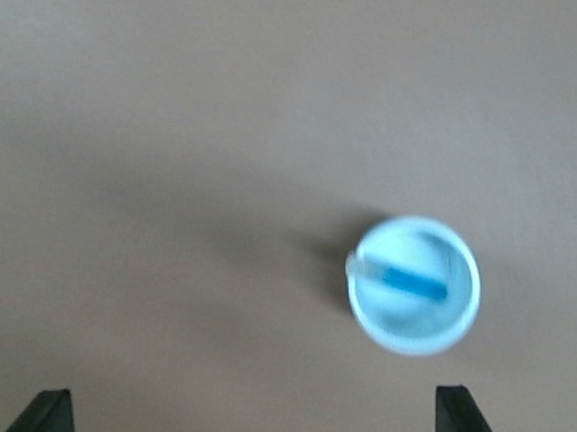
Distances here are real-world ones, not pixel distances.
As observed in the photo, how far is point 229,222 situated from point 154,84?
0.453 ft

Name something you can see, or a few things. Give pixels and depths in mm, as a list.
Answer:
- blue cup [455, 317]: 431 mm
- blue marker [405, 280]: 499 mm

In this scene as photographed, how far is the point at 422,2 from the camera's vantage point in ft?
1.642

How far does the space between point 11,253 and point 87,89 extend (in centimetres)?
16.5

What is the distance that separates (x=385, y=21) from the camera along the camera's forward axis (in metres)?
0.505

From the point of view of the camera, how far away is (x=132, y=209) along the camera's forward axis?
544mm

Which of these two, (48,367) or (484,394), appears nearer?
(484,394)

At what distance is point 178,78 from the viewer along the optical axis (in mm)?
531

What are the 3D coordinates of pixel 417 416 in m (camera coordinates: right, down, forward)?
(0.109, 0.168, 0.526)

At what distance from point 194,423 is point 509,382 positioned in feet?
0.891

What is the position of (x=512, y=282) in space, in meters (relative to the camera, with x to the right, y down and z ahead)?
(0.185, 0.054, 0.508)

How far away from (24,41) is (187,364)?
0.325 meters

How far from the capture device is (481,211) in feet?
1.664

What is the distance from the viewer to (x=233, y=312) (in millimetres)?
539

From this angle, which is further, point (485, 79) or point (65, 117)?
point (65, 117)

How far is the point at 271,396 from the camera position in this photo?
21.27 inches

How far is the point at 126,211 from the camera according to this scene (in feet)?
1.789
